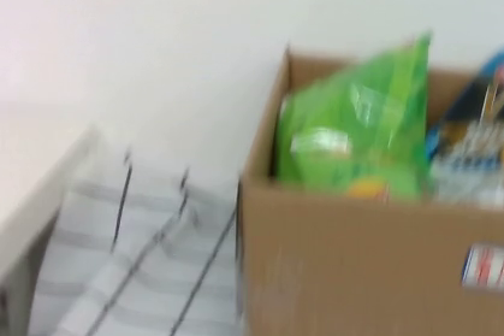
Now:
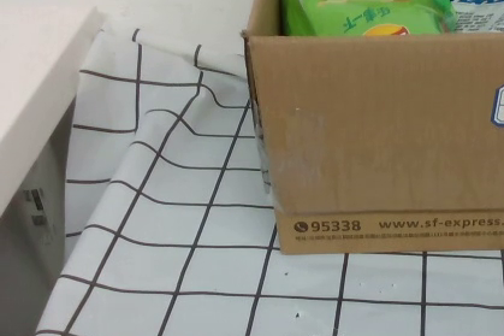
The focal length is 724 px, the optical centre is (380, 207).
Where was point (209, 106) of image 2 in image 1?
[190, 227]
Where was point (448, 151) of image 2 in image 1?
[418, 298]
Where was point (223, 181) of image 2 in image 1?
[195, 298]
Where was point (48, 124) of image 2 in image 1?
[34, 227]
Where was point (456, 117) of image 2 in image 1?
[430, 268]
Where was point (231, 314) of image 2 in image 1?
out of view
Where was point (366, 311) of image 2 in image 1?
out of view
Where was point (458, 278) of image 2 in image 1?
out of view
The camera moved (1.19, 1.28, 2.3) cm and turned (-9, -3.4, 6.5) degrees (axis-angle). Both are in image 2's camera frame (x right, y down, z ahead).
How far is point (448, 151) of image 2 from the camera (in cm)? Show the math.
In image 1: (418, 298)
Lens distortion: small
With the camera's turn undone = (418, 298) rotated by (9, 3.4, -6.5) degrees = (464, 177)
Shift in y = 177 - 151 = 26 px
Pixels from centre = 177 - 207 = -30 px
Depth = (focal length · move down - pixels from centre · move ahead) / shift = (724 · 1.28 - (-30) · 2.3) / 26 = (926.72 - (-69)) / 26 = 995.72 / 26 = 38.3 cm
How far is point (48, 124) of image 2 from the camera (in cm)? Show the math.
In image 1: (34, 227)
Lens distortion: small
With the camera's turn undone = (34, 227) rotated by (9, 3.4, -6.5) degrees = (82, 150)
Shift in x = 82 - 48 = 34 px
Pixels from centre = 82 - 380 = -298 px
Depth = (focal length · move right - pixels from centre · move ahead) / shift = (724 · 1.19 - (-298) · 2.3) / 34 = (861.56 - (-685.4)) / 34 = 1546.96 / 34 = 45.5 cm
